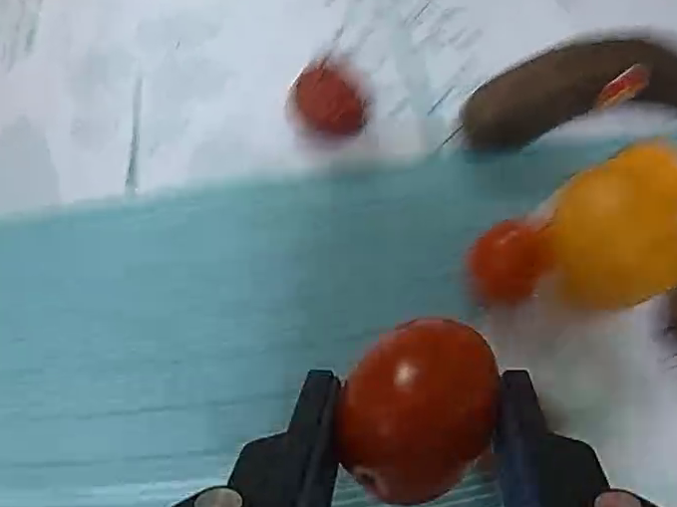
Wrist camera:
**Question:** In a depth image where larger numbers mean farther from the camera, which would have the larger value, the small red fruit at (330, 102) or the red tomato at (419, 403)?
**Answer:** the small red fruit

**Question:** Applying a synthetic depth-of-field filter focused right near the lens, which would lose less detail, the small red fruit at (330, 102) or the red tomato at (419, 403)?
**Answer:** the red tomato

